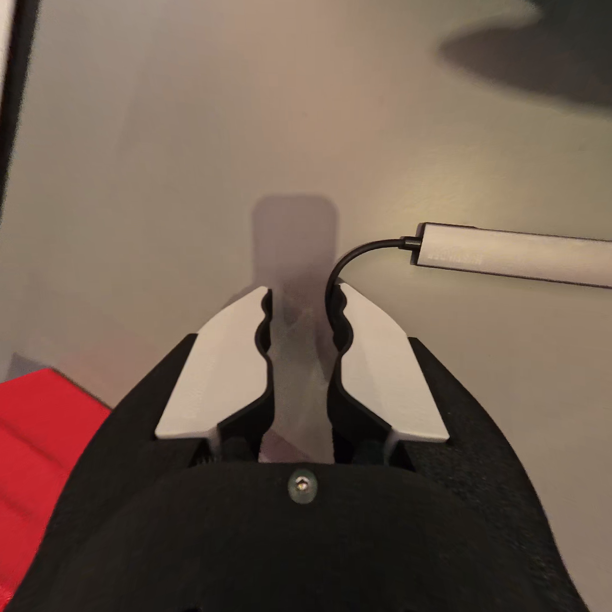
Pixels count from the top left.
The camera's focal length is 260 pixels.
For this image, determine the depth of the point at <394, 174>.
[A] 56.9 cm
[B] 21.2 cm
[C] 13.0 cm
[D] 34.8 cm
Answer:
C
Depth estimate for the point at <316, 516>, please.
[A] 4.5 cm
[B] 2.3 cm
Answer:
A
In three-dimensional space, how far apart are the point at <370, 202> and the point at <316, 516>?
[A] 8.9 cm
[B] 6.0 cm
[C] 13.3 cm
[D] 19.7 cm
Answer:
C
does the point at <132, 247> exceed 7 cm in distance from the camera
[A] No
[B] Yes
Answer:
B
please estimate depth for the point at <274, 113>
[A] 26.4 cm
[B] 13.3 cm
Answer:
B
